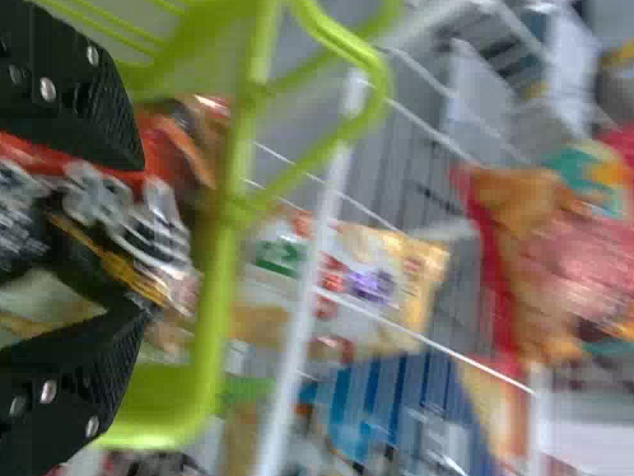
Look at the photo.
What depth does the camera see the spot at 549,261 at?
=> about 0.370 m
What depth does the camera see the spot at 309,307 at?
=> about 0.297 m
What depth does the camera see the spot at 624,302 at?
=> about 0.349 m
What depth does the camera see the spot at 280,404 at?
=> about 0.273 m
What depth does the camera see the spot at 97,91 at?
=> about 0.142 m
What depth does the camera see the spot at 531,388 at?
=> about 0.419 m
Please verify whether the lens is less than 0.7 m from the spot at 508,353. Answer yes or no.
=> yes
